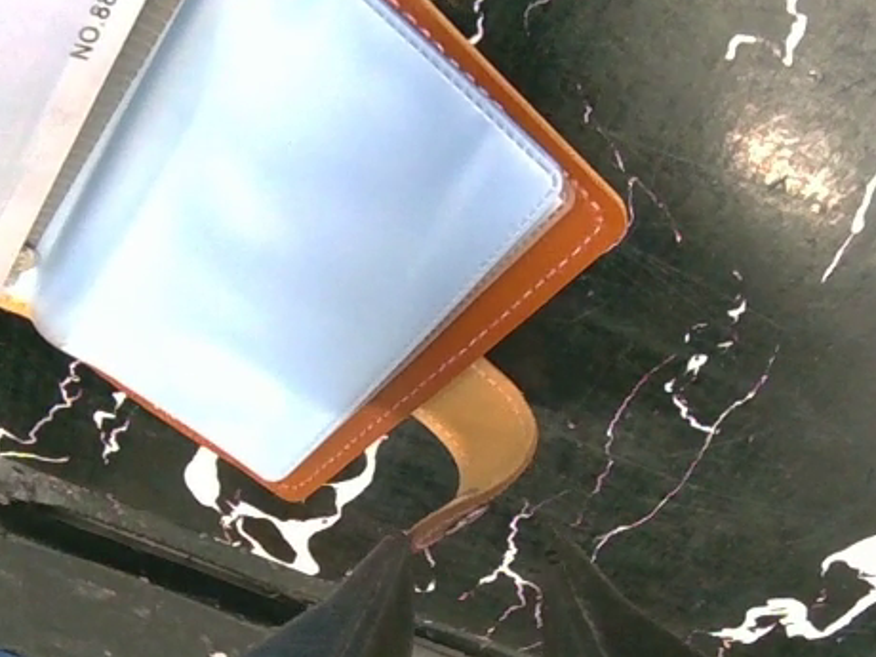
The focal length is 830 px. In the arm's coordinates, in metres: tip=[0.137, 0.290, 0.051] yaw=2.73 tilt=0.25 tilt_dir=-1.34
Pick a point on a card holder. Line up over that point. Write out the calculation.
Card holder: pixel (330, 216)
Going straight down, the gripper lands at: (497, 437)
Error right in the picture ≈ -0.027 m
Error up in the picture ≈ 0.052 m
Picture right, in the arm's axes = (cos(yaw), sin(yaw)) = (cos(2.73), sin(2.73)) = (-0.916, 0.400)
Picture up, in the arm's axes = (-sin(yaw), cos(yaw)) = (-0.400, -0.916)
Move = error right * picture right + error up * picture up = -0.027 * (-0.916, 0.400) + 0.052 * (-0.400, -0.916) = (0.004, -0.058) m
Target = tip + move = (0.137, 0.290) + (0.004, -0.058) = (0.141, 0.232) m
Length of the move = sqrt(0.004^2 + (-0.058)^2) = 0.058 m
Lined up before the move (within 0.02 m)? 0.058 >= 0.02, so no
